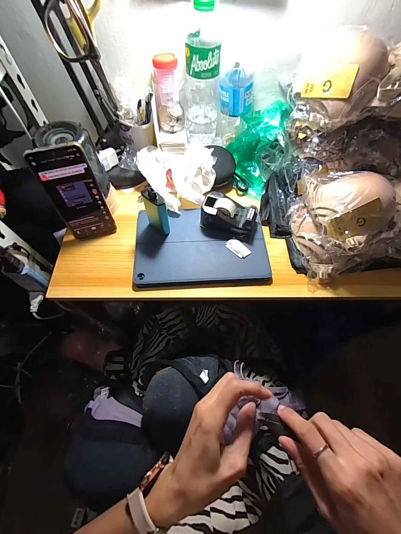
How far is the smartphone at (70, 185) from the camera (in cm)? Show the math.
Edge pixels: (51, 146), (107, 235)
True size parallel to the image plane ≈ 17.4 cm
Size in pixels = √((107 - 51)² + (235 - 146)²) = 105 px
Focal length ≈ 230 px
Distance from the camera = focal length · true size / size in pixels = 230 · 17.4 / 105 = 38.1 cm
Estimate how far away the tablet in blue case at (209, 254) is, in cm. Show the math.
Edge pixels: (134, 252), (266, 246)
True size parallel to the image plane ≈ 24.8 cm
Size in pixels = √((266 - 134)² + (252 - 246)²) = 132 px
Distance from the camera = focal length · true size / size in pixels = 230 · 24.8 / 132 = 43.2 cm
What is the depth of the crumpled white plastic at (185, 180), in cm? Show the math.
Edge pixels: (140, 172), (215, 172)
True size parallel to the image plane ≈ 15.0 cm
Size in pixels = 215 - 140 = 75 px
Distance from the camera = focal length · true size / size in pixels = 230 · 15.0 / 75 = 46.0 cm
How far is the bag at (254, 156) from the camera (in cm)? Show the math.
Edge pixels: (288, 104), (239, 174)
True size parallel to the image plane ≈ 17.9 cm
Size in pixels = √((288 - 239)² + (174 - 104)²) = 85 px
Distance from the camera = focal length · true size / size in pixels = 230 · 17.9 / 85 = 48.4 cm
